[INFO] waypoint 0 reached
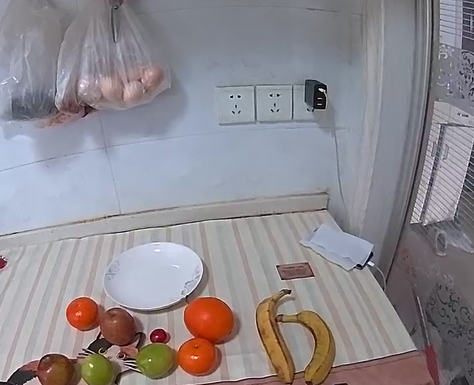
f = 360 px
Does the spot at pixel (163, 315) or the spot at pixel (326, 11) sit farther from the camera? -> The spot at pixel (326, 11)
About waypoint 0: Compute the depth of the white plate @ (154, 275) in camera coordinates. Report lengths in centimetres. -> Roughly 73.5 centimeters
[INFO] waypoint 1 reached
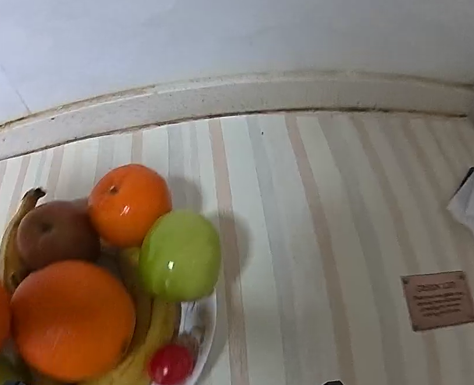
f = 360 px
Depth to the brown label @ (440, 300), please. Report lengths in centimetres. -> Roughly 27.1 centimeters
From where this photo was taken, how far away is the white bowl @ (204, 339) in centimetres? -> Roughly 22.6 centimeters
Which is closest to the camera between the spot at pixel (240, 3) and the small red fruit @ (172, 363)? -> The small red fruit @ (172, 363)
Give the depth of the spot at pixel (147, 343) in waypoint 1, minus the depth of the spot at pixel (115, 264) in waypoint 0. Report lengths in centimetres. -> -52.2 centimeters
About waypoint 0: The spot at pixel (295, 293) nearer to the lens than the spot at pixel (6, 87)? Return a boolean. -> False
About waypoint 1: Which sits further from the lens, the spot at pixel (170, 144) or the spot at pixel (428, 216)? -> The spot at pixel (170, 144)
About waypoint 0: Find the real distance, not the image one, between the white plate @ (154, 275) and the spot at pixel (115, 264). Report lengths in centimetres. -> Roughly 9.1 centimeters
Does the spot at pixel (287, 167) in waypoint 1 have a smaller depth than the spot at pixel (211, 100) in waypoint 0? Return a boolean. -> True
